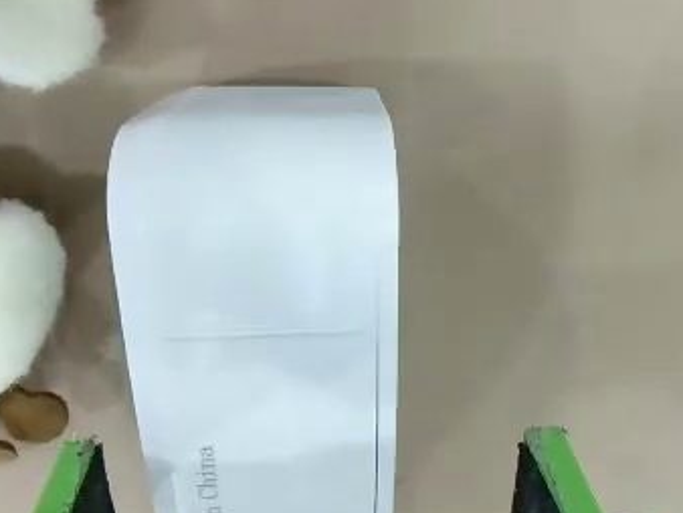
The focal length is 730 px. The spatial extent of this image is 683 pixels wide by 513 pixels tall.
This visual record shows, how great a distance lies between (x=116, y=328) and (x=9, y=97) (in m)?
0.069

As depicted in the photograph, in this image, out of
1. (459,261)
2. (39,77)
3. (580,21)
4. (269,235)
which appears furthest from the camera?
(459,261)

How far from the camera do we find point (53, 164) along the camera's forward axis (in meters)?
0.177

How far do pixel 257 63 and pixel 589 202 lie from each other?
0.302 ft

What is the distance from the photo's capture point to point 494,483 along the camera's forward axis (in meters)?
0.216

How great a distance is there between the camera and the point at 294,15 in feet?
0.546

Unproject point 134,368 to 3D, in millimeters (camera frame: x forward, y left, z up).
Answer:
(119, 35, -19)

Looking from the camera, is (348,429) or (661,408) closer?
(348,429)

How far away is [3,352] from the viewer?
16.1cm

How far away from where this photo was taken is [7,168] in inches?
6.98

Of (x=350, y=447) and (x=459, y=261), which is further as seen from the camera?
(x=459, y=261)

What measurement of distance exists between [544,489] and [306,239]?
0.196ft

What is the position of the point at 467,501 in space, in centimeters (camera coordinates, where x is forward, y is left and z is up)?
(21.8, -4.0, -7.7)

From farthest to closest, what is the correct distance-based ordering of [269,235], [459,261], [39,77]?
[459,261], [39,77], [269,235]

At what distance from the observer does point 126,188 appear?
0.109 metres

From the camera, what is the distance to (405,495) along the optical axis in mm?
216

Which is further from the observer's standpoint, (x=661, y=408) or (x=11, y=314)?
(x=661, y=408)

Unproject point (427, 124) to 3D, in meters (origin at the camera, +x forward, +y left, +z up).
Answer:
(0.177, -0.021, 0.032)

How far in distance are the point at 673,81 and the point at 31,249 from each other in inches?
6.53

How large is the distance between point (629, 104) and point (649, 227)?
35 millimetres

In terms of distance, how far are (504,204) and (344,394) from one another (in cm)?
8.4

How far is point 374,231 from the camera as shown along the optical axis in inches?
4.43

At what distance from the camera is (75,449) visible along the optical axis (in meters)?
0.132
